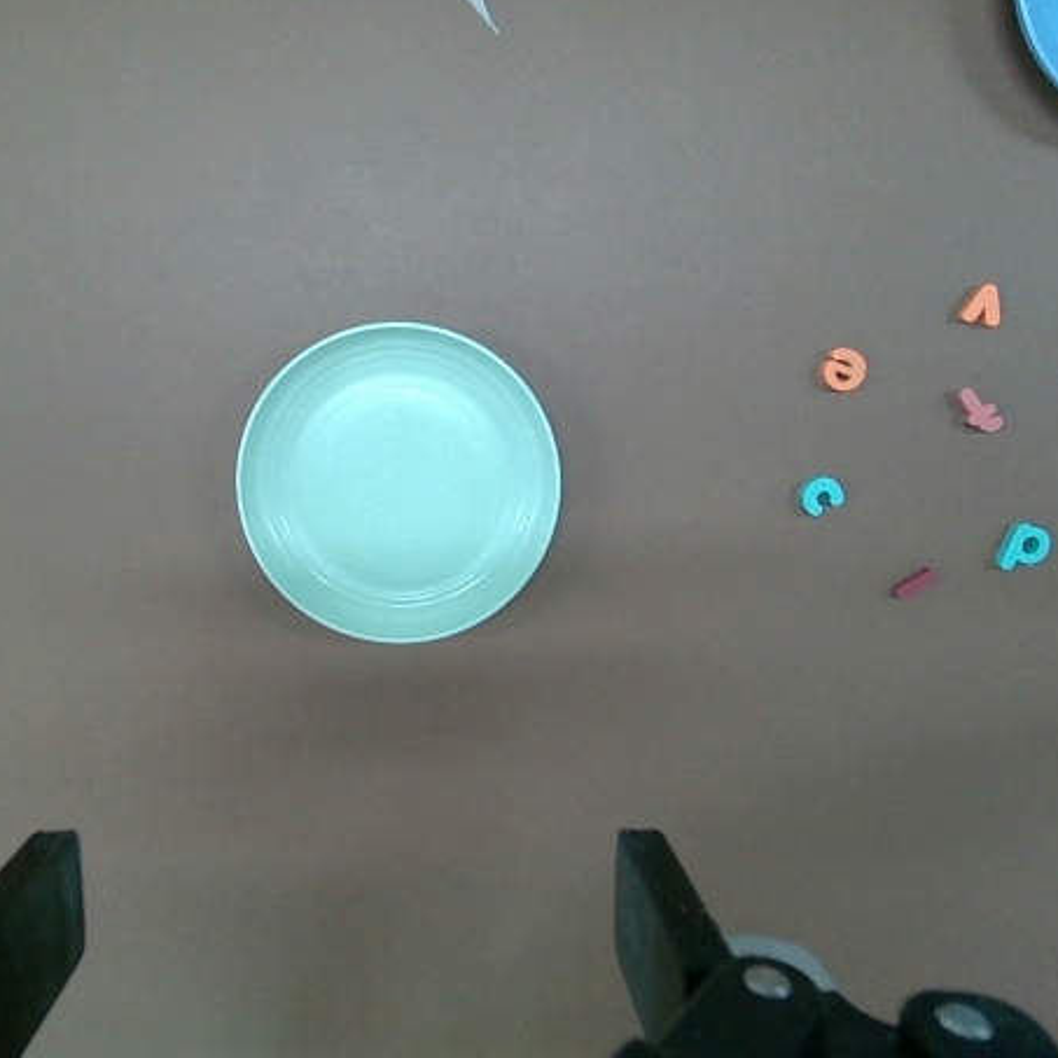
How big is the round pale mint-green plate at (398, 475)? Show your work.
Physical size ≈ 19.8 cm
Edges: (237, 482), (559, 482)
Size in pixels = 559 - 237 = 322 px
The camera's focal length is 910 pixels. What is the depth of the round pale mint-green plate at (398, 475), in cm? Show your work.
Distance = focal length * physical size / size in pixels = 910 * 19.8 / 322 = 56.0 cm
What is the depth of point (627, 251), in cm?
55.1
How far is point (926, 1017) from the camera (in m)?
0.097
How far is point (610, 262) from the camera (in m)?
0.552
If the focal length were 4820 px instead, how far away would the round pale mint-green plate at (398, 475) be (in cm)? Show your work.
Distance = focal length * physical size / size in pixels = 4820 * 19.8 / 322 = 296.4 cm
